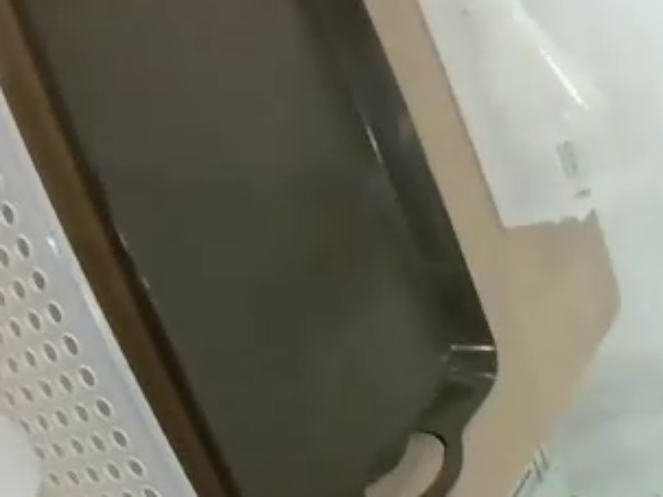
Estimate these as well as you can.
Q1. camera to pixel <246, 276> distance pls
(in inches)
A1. roughly 16.3 in

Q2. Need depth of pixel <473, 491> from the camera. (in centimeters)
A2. roughly 55.2 cm

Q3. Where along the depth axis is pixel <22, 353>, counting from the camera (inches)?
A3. roughly 10.3 in

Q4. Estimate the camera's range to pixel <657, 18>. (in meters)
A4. roughly 1.450 m

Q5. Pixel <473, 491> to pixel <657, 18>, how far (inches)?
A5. roughly 48.4 in

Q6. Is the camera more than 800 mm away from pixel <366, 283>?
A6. no

